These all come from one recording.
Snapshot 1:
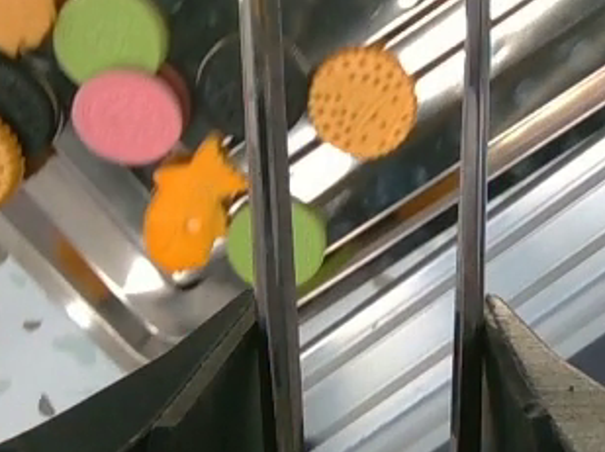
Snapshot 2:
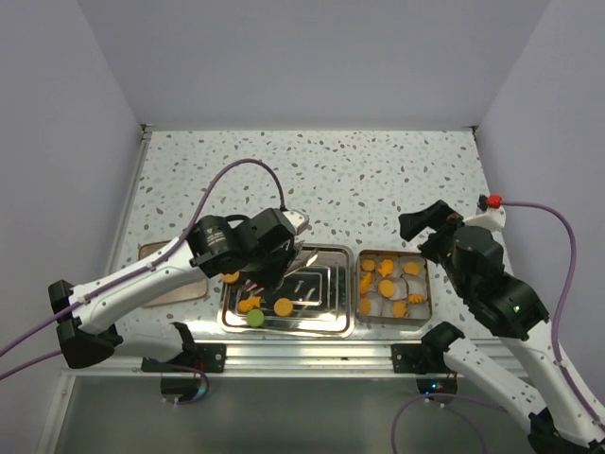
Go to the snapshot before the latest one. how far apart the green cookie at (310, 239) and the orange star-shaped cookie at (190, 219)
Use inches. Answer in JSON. {"value_in": 2.1}
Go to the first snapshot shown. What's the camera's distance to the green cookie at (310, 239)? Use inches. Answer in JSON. {"value_in": 13.7}
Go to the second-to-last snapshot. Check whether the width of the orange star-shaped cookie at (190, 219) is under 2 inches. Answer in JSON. {"value": true}
